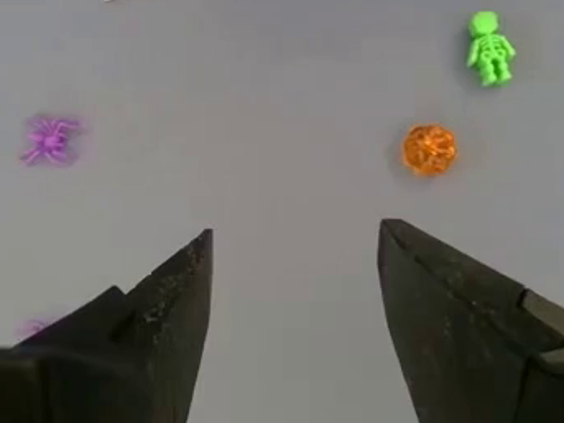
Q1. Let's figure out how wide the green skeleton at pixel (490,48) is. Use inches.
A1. About 0.8 inches

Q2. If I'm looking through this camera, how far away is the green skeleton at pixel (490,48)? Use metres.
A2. About 0.244 metres

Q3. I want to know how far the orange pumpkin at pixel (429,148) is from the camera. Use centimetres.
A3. About 23.7 centimetres

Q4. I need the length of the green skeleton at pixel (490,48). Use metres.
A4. About 0.035 metres

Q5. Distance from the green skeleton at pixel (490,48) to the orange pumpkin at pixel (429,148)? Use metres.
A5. About 0.056 metres

